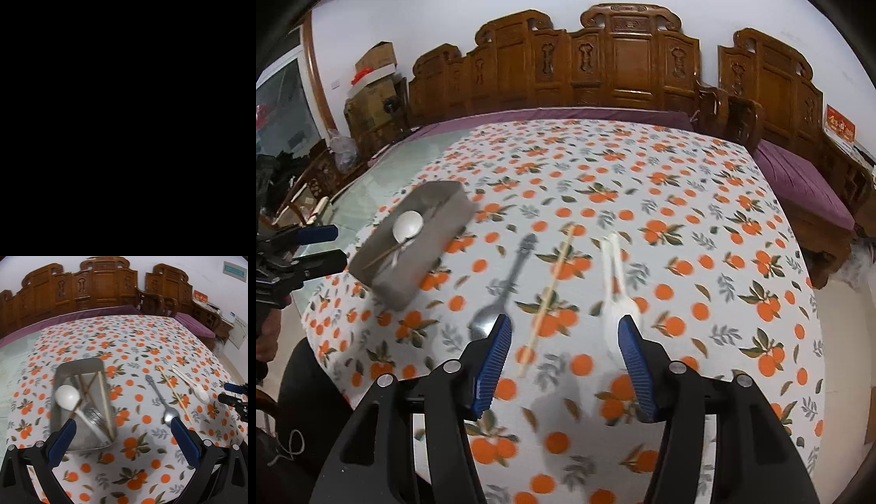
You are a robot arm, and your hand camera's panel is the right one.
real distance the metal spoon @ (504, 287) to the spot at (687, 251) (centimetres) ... 22.2
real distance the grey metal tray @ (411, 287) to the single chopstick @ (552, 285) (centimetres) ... 18.3
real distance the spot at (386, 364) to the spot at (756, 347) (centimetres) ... 41.2
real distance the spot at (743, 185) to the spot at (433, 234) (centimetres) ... 53.4
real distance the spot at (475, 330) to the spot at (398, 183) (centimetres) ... 55.7
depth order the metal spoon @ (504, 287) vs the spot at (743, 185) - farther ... spot at (743, 185)
